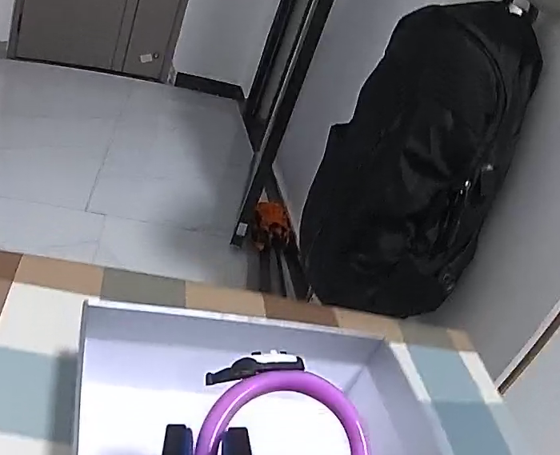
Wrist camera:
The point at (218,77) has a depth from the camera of 247 centimetres.
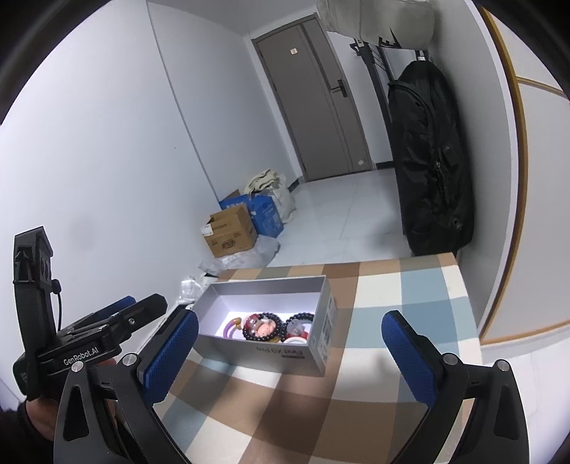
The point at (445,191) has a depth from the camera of 33 centimetres.
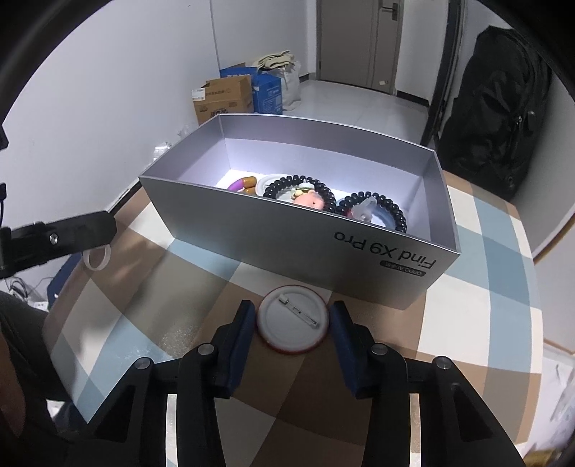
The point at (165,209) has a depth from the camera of 13 centimetres.
